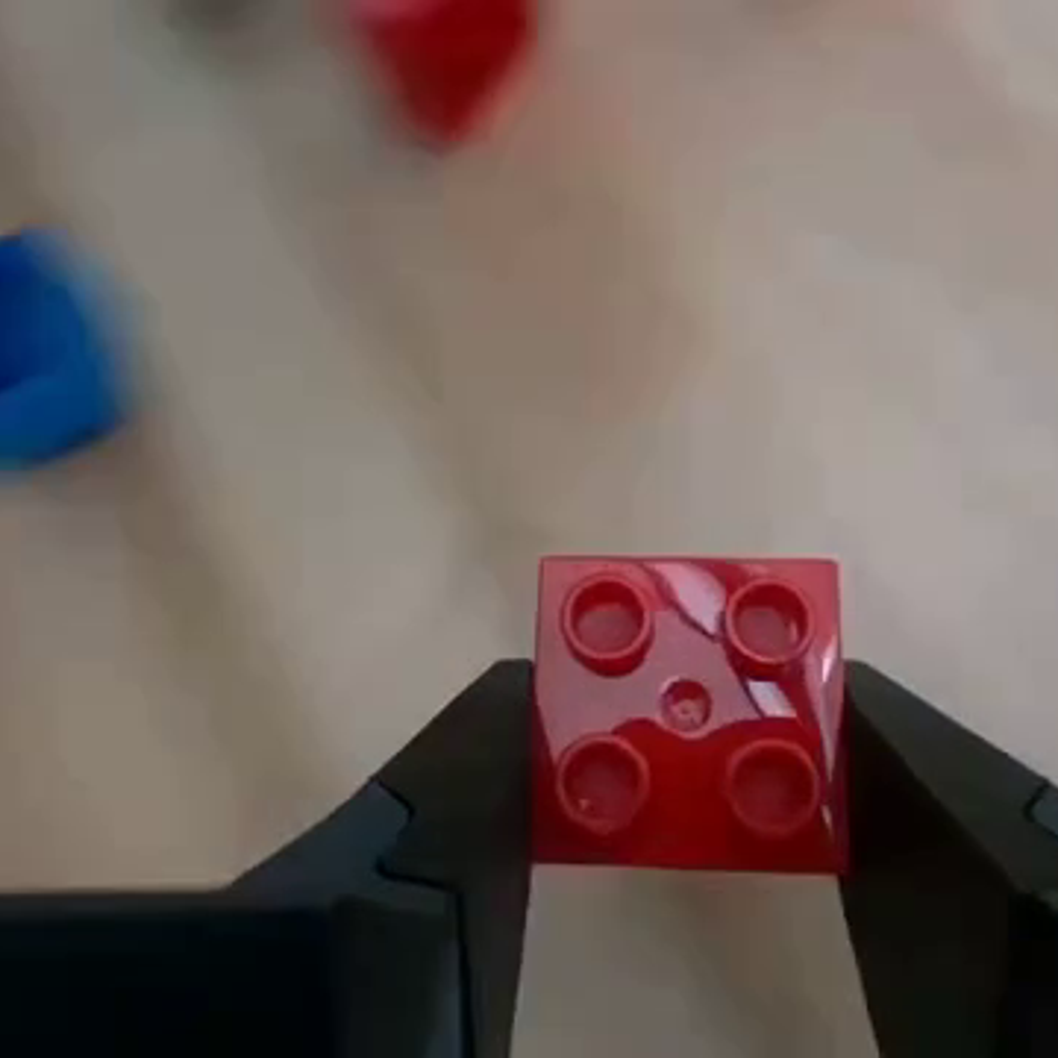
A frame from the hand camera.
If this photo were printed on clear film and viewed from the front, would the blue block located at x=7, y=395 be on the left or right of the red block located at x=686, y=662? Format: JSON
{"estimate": "left"}

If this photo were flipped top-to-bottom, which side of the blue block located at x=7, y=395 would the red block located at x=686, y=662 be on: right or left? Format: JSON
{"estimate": "right"}

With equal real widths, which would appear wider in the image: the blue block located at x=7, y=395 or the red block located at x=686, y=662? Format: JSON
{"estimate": "the red block"}

